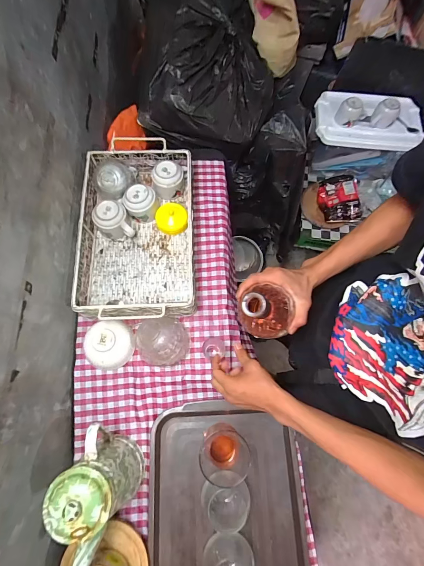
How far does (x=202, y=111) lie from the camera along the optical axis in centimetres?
74.7

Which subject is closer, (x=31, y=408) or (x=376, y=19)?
(x=31, y=408)

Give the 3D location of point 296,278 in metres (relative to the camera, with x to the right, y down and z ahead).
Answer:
(0.143, -0.007, 0.488)

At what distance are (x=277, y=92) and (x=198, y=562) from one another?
48.91 inches

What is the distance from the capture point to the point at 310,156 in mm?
1241

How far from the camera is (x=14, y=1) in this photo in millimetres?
492

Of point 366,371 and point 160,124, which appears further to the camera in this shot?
point 160,124

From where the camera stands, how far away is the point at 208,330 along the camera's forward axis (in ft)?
2.170

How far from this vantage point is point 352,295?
0.468 metres

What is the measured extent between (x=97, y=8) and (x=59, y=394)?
42.25 inches

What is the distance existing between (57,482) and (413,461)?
490 millimetres

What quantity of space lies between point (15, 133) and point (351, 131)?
3.464ft

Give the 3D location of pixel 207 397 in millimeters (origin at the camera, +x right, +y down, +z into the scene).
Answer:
(-10, 257, 643)

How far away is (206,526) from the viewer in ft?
1.805

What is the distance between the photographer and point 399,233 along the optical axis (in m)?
0.457

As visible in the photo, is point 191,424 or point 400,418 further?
point 191,424

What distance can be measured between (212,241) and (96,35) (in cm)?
72.0

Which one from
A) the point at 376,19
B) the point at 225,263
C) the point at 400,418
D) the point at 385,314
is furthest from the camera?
the point at 376,19

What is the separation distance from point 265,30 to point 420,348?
949 millimetres

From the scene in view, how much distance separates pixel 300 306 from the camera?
1.521ft

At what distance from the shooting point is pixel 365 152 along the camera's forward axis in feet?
3.637

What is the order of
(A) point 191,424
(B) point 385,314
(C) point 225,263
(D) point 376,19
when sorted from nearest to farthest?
(B) point 385,314
(A) point 191,424
(C) point 225,263
(D) point 376,19

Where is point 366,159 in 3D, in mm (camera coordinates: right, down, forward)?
(597, -477, 1135)
